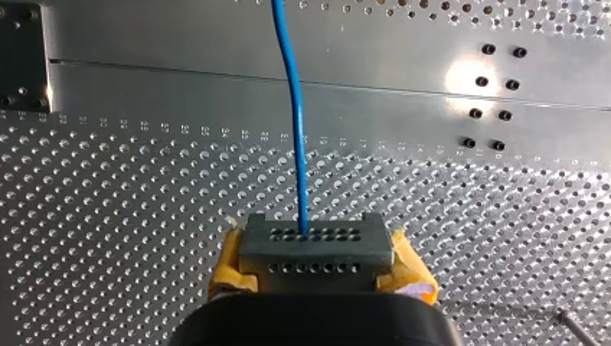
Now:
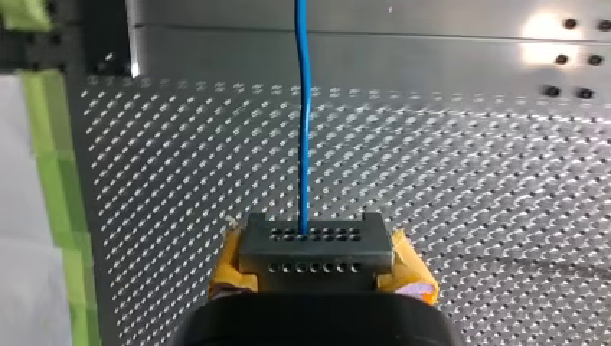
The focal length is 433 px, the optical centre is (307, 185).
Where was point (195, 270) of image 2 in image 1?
[113, 317]
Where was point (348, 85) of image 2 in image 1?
[278, 130]
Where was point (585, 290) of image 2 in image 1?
[504, 328]
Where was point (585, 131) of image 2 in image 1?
[499, 180]
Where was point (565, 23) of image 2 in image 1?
[478, 81]
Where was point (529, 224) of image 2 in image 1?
[451, 266]
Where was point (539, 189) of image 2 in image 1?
[459, 233]
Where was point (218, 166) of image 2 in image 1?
[142, 207]
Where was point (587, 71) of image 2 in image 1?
[498, 125]
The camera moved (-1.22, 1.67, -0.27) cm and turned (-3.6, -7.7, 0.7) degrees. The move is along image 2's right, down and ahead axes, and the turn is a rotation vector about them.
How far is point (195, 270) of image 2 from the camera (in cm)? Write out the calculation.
In image 1: (113, 317)
Lens distortion: small
With the camera's turn undone = (113, 317) rotated by (3.6, 7.7, -0.7) degrees = (183, 284)
Parallax in y = 284 − 270 = 14 px
Pixels from centre = 284 − 185 = 99 px
Depth = (focal length × move down − pixels from centre × move ahead) / parallax = (433 × 1.67 − 99 × (-0.27)) / 14 = (723.11 − (-26.73)) / 14 = 749.84 / 14 = 53.6 cm
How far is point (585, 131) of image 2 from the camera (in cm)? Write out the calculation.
In image 1: (499, 180)
Lens distortion: small
With the camera's turn undone = (499, 180) rotated by (3.6, 7.7, -0.7) degrees = (574, 148)
Parallax in y = 148 − 131 = 17 px
Pixels from centre = 148 − 185 = -37 px
Depth = (focal length × move down − pixels from centre × move ahead) / parallax = (433 × 1.67 − (-37) × (-0.27)) / 17 = (723.11 − 9.99) / 17 = 713.12 / 17 = 41.9 cm
